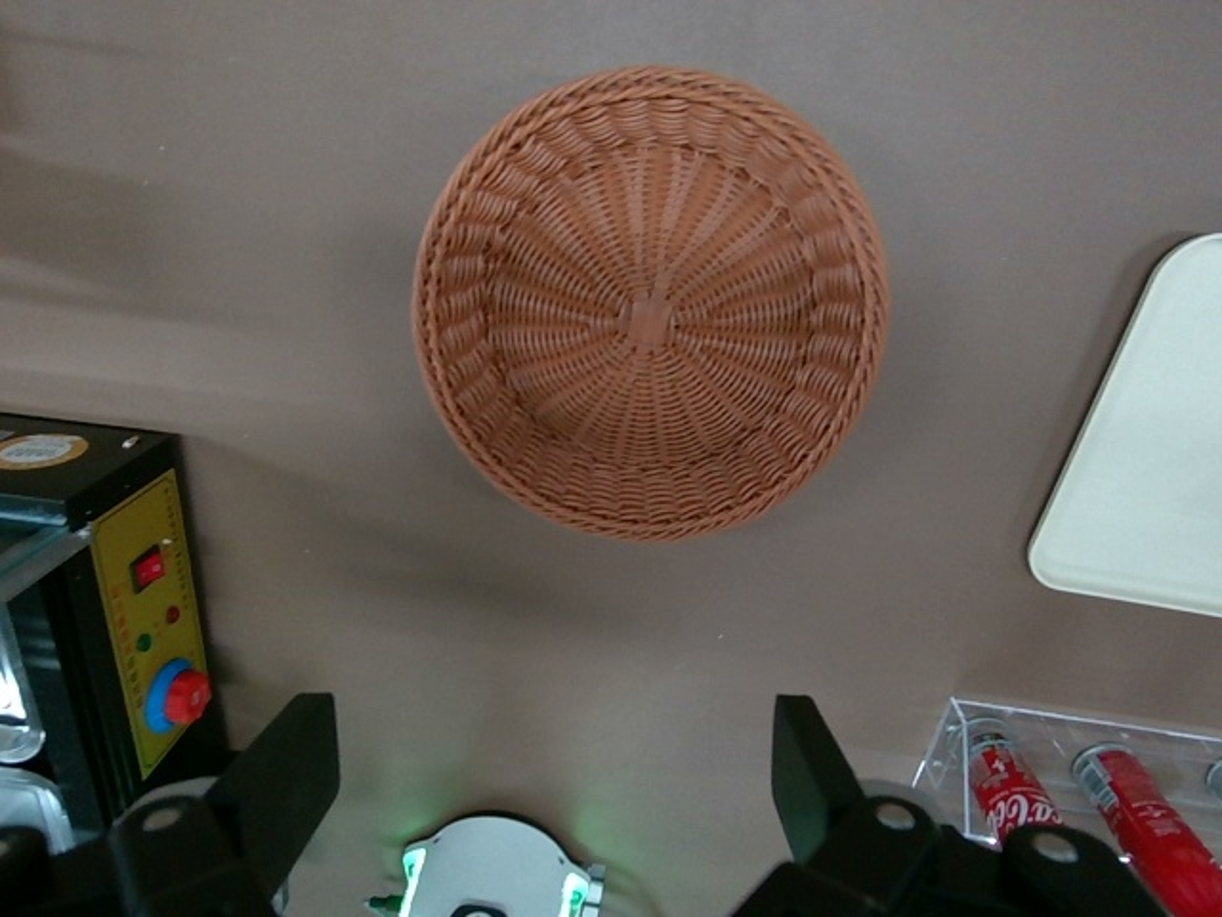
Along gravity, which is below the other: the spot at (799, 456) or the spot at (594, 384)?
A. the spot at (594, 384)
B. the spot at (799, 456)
A. the spot at (594, 384)
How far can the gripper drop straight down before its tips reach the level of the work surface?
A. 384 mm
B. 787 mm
A. 384 mm
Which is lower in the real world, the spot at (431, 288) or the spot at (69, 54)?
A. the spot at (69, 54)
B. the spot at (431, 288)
A. the spot at (69, 54)
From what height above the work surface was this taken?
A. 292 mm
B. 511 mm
B. 511 mm
